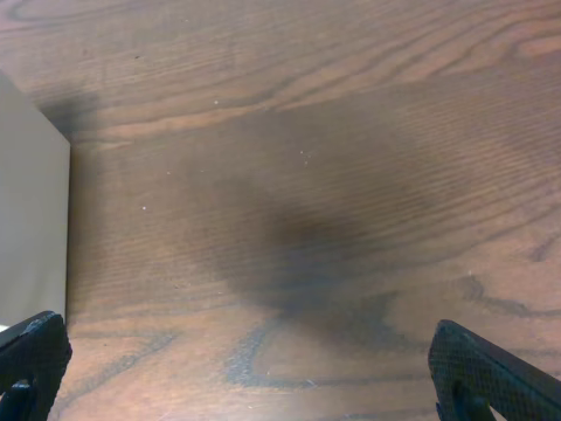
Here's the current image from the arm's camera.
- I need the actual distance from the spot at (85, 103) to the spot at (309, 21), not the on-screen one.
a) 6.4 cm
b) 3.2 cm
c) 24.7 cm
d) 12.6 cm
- c
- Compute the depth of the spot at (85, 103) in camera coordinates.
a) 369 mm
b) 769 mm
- a
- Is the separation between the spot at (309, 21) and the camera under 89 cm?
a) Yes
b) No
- a
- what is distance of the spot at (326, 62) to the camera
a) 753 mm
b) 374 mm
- b
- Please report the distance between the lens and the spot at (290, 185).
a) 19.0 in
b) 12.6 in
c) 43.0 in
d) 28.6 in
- b
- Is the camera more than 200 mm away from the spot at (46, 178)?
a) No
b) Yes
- b
